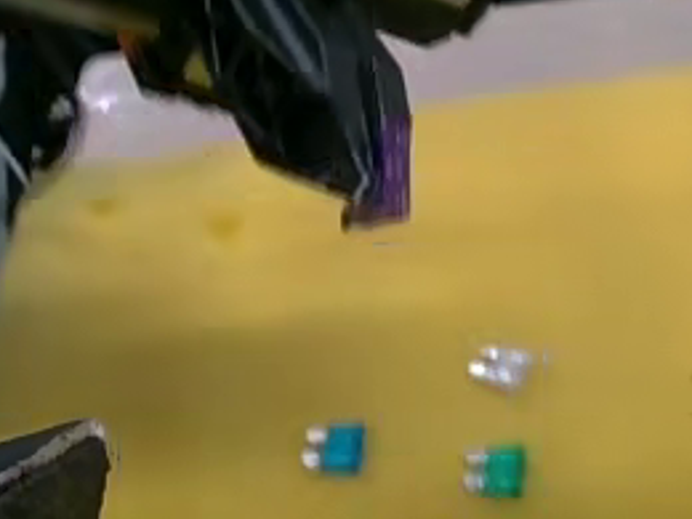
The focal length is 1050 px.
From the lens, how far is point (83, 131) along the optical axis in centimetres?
54.9

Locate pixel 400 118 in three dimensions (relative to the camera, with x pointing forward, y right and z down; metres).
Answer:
(0.205, 0.010, -0.027)

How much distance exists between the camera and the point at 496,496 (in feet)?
1.052

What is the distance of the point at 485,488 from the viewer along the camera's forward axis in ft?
1.059

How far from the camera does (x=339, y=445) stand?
0.341m

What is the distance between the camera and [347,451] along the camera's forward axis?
13.35 inches

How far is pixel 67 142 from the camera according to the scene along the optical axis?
0.543 m

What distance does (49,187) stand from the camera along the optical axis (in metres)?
0.510

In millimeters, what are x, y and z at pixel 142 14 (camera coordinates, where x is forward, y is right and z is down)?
(237, -45, -53)

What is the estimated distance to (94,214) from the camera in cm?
48.3

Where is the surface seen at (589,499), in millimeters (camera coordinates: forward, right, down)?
(316, 75, 74)

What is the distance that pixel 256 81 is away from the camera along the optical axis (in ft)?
0.721

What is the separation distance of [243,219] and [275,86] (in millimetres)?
249
